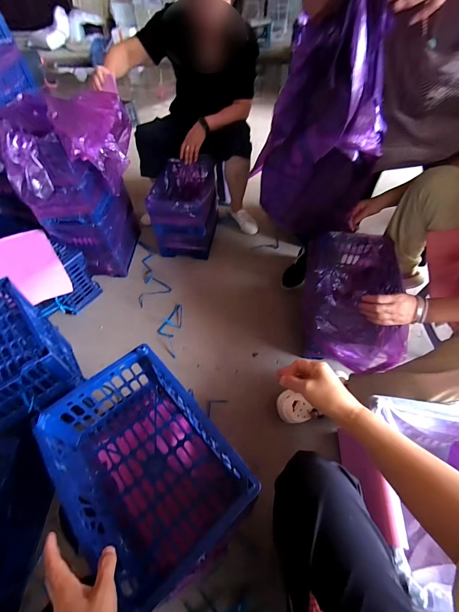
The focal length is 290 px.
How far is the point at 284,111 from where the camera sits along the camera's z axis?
0.746 metres

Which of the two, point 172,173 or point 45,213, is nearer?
point 45,213

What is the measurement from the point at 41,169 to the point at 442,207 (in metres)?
1.147

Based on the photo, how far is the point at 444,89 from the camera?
2.245 ft

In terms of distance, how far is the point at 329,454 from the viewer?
807mm

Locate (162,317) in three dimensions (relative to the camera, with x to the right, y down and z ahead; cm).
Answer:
(-27.5, 4.8, 118.6)

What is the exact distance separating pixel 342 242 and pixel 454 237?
31.5 cm

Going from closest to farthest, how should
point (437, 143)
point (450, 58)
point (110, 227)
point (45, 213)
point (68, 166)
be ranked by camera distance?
point (450, 58) < point (437, 143) < point (68, 166) < point (45, 213) < point (110, 227)

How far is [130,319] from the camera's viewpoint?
3.929ft

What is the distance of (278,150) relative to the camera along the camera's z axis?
860mm

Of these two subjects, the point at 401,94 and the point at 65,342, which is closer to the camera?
the point at 401,94

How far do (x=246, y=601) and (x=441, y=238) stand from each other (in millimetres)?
1074

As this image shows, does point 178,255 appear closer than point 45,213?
No

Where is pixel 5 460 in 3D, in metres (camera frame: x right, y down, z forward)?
(-0.524, 0.363, 0.678)

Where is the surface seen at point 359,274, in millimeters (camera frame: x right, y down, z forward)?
(420, -101, 940)

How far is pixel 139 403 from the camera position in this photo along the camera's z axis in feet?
2.177

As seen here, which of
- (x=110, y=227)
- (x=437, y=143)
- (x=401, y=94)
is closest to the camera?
(x=401, y=94)

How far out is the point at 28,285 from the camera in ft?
3.200

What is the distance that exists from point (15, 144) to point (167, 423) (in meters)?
0.891

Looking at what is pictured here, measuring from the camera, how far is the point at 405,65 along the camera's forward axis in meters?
0.699

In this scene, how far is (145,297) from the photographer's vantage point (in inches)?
49.17

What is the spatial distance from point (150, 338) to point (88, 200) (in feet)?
1.790

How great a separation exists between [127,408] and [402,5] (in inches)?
35.76
